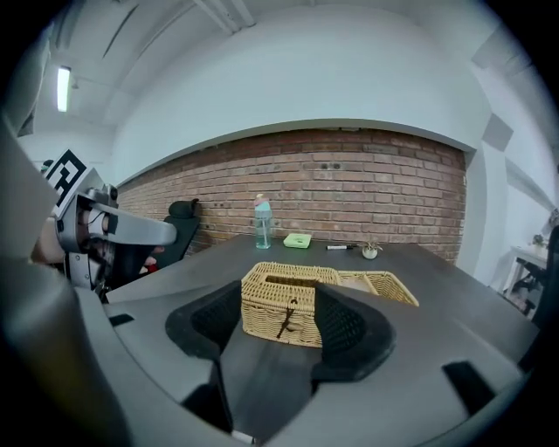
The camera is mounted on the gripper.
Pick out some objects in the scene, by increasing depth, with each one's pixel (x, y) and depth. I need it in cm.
1. wicker basket: [278, 305], 17.1 cm
2. small potted plant: [370, 250], 47.9 cm
3. clear blue water bottle: [263, 211], 62.8 cm
4. green plastic box: [293, 240], 68.5 cm
5. black office chair: [182, 215], 90.1 cm

